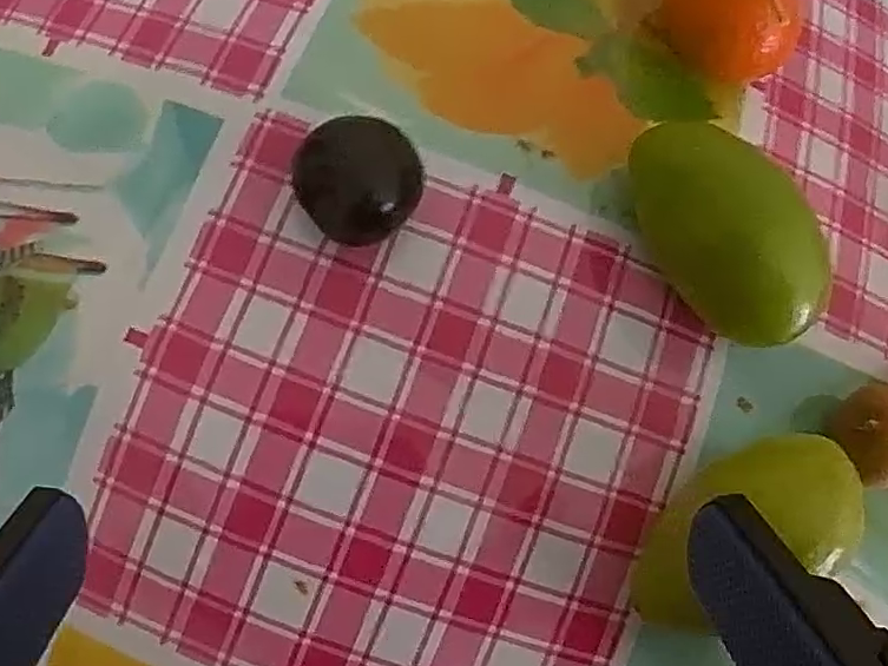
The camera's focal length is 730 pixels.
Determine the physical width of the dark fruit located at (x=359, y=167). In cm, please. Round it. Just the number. 3
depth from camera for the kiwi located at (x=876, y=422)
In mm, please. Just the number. 134
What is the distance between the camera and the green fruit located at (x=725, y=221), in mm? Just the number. 135
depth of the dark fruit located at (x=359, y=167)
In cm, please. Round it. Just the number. 14
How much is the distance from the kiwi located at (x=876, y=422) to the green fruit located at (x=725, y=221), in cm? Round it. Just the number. 6
